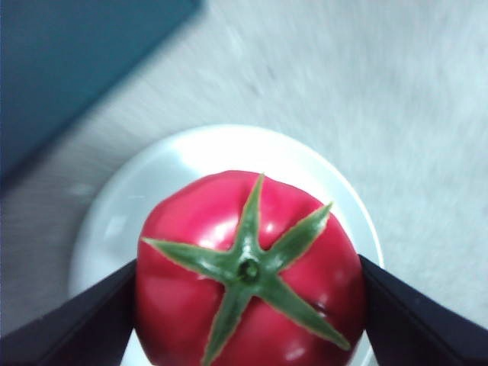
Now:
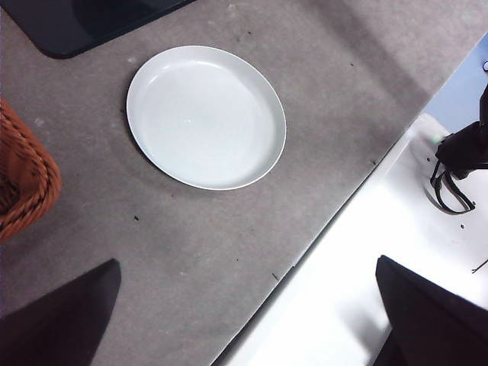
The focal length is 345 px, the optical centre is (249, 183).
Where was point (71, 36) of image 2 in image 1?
out of view
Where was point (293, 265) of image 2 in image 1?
out of view
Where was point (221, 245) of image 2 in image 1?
out of view
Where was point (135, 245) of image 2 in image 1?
out of view
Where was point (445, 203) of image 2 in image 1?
out of view
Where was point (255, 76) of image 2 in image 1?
[298, 154]
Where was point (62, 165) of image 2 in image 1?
out of view
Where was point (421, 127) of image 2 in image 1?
out of view
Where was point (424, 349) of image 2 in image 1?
on the gripper
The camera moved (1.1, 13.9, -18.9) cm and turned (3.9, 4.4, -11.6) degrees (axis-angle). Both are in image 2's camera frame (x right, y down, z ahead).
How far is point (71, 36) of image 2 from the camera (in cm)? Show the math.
Match in image 1: out of view, so can't triangulate
Estimated depth ≈ 38.7 cm
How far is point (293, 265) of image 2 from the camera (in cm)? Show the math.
Match in image 1: out of view, so can't triangulate
Estimated depth ≈ 39.2 cm
